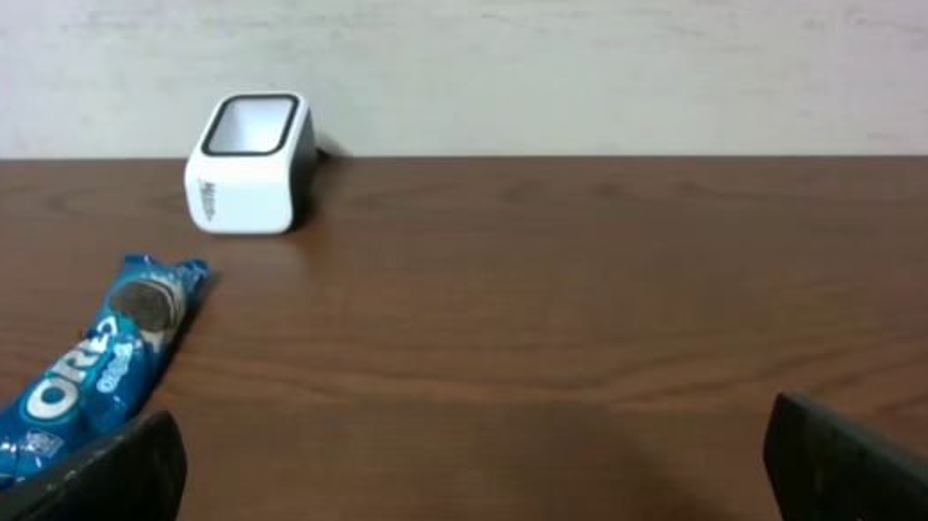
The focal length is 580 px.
- how far left or right do the fingers have to go to be in line with the barcoded blue packet at [88, 391]
I need it in centimetres. No need to be exact.
- Left by 20 cm
- What's the camera depth reading for the barcoded blue packet at [88, 391] (centimetres)? No need to be exact.
- 30 cm
